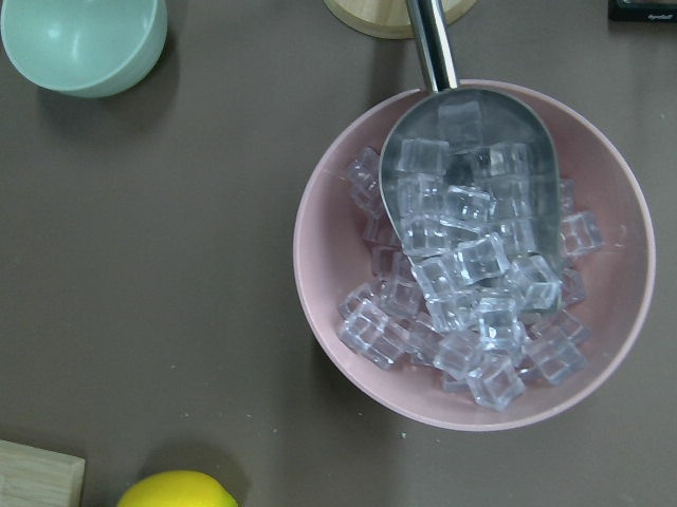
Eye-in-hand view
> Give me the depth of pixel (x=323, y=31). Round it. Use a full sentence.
The camera sees pixel (x=323, y=31) at a depth of 41 cm.
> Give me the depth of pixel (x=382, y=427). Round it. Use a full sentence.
The camera sees pixel (x=382, y=427) at a depth of 37 cm.
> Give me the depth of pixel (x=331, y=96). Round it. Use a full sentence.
The camera sees pixel (x=331, y=96) at a depth of 40 cm.
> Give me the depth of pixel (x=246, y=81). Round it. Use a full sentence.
The camera sees pixel (x=246, y=81) at a depth of 42 cm.
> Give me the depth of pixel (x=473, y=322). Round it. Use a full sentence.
The camera sees pixel (x=473, y=322) at a depth of 28 cm.
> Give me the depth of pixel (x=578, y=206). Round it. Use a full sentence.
The camera sees pixel (x=578, y=206) at a depth of 32 cm.
